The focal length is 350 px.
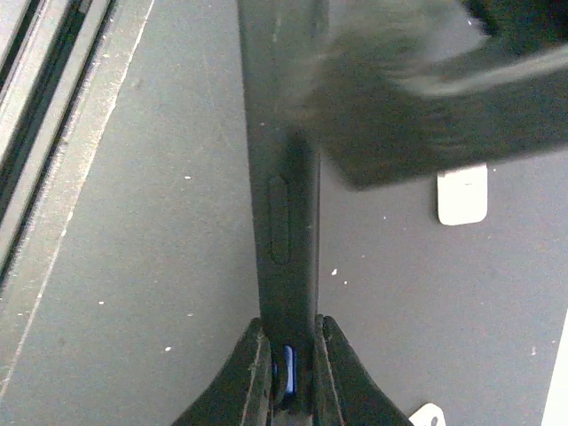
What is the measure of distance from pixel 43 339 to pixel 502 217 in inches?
20.00

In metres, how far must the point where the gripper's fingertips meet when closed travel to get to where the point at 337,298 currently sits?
0.25

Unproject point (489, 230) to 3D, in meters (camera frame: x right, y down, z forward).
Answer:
(0.267, 0.021, 0.440)

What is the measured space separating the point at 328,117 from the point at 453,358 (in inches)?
18.40

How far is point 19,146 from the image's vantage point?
21.5 centimetres

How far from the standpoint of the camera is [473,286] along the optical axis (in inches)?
17.00

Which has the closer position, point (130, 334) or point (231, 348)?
point (130, 334)

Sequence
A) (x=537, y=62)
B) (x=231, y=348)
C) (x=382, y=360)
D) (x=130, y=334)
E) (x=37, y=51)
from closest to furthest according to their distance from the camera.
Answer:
(x=537, y=62)
(x=37, y=51)
(x=130, y=334)
(x=231, y=348)
(x=382, y=360)

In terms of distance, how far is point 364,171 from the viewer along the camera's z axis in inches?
1.94

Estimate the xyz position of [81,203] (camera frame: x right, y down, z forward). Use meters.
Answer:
(-0.133, -0.007, 0.231)

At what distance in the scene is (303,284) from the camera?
72mm

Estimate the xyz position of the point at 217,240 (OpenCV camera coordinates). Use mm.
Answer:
(-49, 21, 276)

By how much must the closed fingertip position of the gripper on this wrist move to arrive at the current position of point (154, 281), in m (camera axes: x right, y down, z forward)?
(-0.095, 0.017, 0.160)

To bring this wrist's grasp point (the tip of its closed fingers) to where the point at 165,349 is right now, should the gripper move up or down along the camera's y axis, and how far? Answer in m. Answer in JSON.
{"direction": "down", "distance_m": 0.069}

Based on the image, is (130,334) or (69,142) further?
(130,334)

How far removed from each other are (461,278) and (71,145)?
1.392 ft

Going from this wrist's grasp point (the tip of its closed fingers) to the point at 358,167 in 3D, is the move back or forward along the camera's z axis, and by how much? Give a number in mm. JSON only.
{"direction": "back", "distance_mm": 46}

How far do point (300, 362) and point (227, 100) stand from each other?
0.765 ft

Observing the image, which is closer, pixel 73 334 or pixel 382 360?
pixel 73 334

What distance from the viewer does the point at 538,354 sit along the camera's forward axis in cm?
51.4

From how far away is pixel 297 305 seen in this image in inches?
2.93

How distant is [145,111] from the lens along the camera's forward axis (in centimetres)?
24.6

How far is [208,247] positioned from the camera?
10.73 inches

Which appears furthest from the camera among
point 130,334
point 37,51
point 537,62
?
point 130,334

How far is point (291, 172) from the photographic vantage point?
62 millimetres

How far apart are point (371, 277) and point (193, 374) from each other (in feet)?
0.62

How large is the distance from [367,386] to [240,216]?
229 mm
